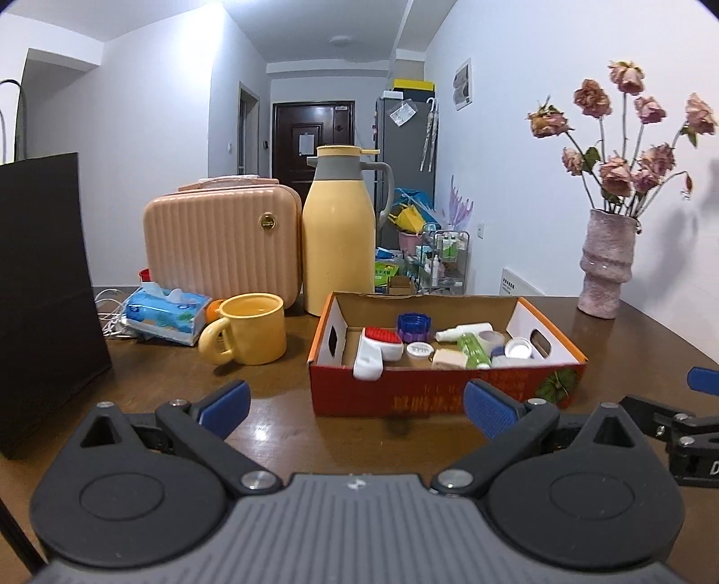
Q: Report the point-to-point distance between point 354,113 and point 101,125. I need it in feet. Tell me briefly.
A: 10.6 feet or so.
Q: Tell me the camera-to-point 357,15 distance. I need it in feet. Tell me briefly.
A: Estimated at 8.0 feet.
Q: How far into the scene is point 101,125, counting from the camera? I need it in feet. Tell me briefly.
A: Around 7.1 feet.
